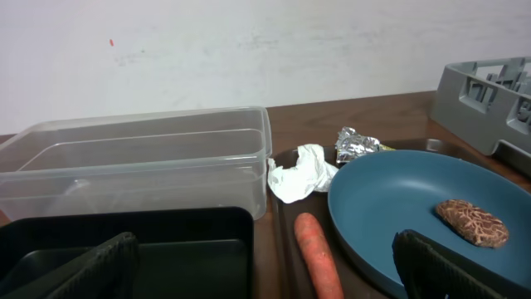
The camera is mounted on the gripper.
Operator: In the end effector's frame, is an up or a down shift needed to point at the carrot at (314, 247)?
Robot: down
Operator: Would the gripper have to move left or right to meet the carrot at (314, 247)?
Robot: right
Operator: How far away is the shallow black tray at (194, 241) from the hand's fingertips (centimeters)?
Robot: 22.5 centimeters
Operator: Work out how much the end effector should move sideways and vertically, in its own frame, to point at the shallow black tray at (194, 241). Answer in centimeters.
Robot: 8.0 centimeters left, then 14.8 centimeters down
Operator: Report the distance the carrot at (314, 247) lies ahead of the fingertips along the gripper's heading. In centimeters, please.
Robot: 11.5 centimeters
